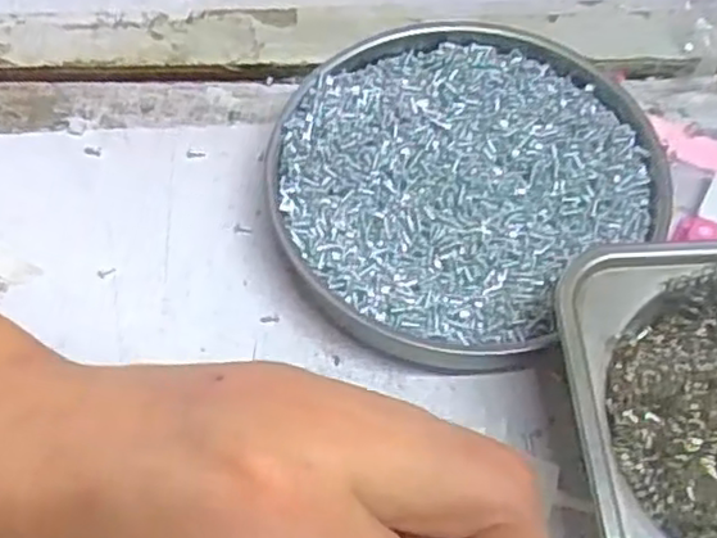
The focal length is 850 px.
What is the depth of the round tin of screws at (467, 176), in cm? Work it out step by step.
Endpoints: (267, 197), (672, 197)
Actual size ≈ 14.6 cm
Apparent size = 672 - 267 = 405 px
Distance = focal length · actual size / apparent size = 850 · 14.6 / 405 = 30.6 cm
